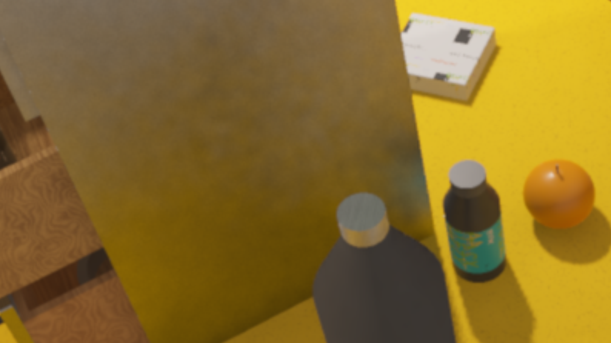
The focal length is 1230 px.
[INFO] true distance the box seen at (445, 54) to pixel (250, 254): 34.2 cm
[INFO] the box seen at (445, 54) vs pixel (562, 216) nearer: pixel (562, 216)
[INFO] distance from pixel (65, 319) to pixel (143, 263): 8.7 cm
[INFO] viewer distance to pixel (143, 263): 98.6 cm
